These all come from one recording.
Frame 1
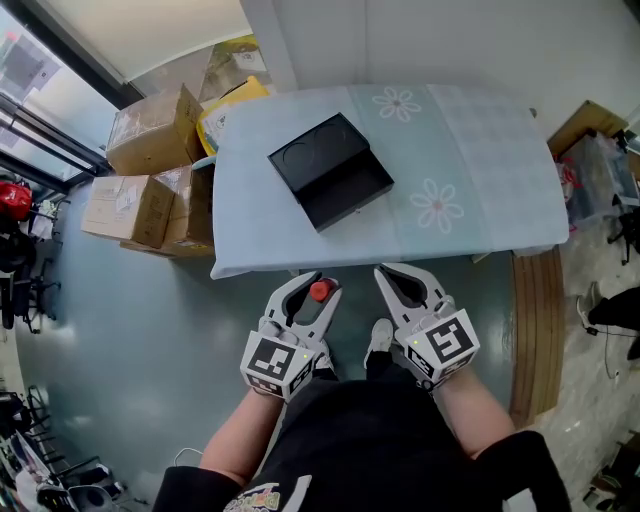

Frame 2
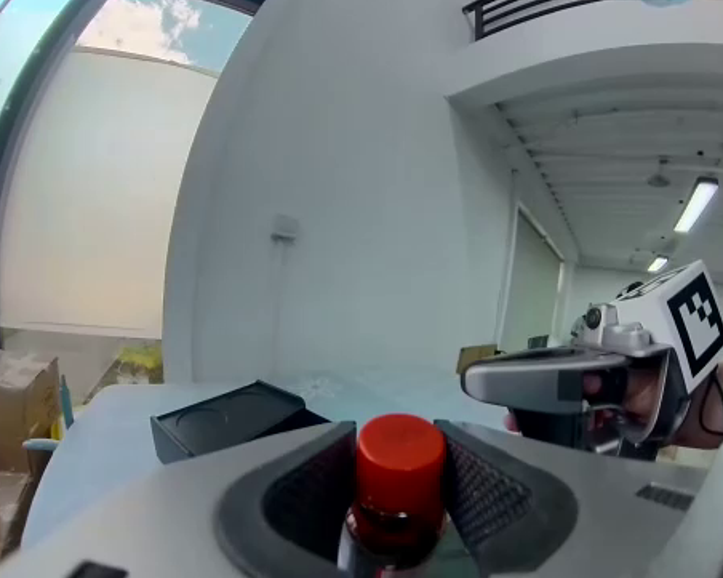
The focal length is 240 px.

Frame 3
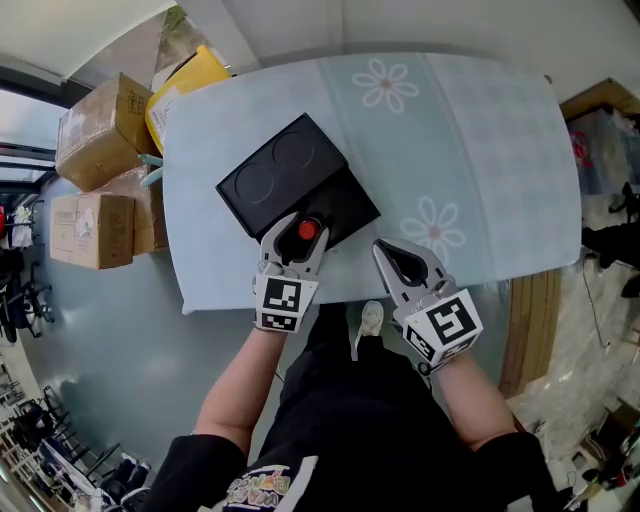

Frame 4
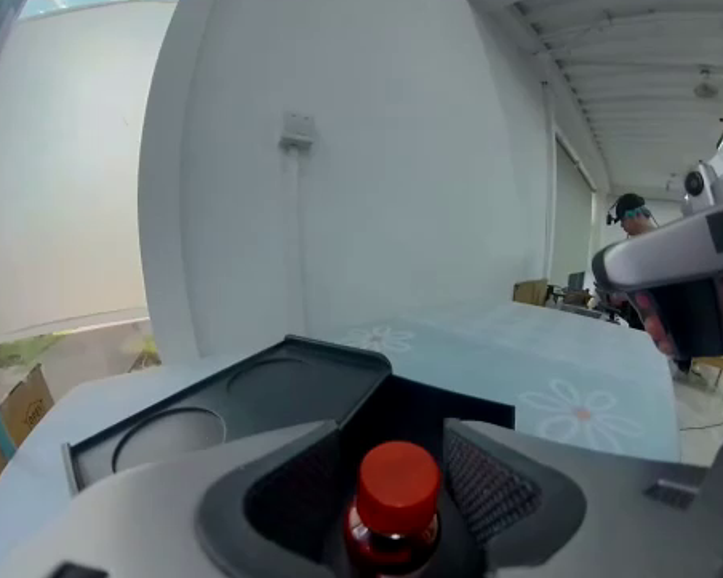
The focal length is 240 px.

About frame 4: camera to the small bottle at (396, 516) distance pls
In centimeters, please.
The distance from the camera to the small bottle at (396, 516) is 5.3 centimeters.
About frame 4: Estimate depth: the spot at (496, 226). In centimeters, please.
The distance between the lens and the spot at (496, 226) is 113.9 centimeters.
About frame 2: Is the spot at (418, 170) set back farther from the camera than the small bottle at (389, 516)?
yes
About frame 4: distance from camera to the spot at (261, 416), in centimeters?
The distance between the lens and the spot at (261, 416) is 16.1 centimeters.
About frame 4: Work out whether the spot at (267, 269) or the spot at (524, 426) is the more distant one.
As for the spot at (267, 269) and the spot at (524, 426), the farther away is the spot at (267, 269).
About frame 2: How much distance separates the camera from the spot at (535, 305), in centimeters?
Along the camera's viewing axis, the spot at (535, 305) is 316.0 centimeters out.
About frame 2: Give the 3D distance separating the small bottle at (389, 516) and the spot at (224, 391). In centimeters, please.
The straight-line distance between the small bottle at (389, 516) and the spot at (224, 391) is 67.1 centimeters.
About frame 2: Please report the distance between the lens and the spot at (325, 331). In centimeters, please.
The spot at (325, 331) lies at roughly 100.2 centimeters from the camera.
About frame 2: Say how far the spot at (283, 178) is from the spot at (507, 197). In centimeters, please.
The actual distance between the spot at (283, 178) and the spot at (507, 197) is close to 201.0 centimeters.
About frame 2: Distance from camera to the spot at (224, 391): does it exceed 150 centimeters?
no
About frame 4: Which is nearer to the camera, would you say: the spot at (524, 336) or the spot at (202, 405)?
The spot at (524, 336) and the spot at (202, 405) differ in depth, and the closer of them is the spot at (202, 405).
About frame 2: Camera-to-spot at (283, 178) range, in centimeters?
Along the camera's viewing axis, the spot at (283, 178) is 84.8 centimeters out.
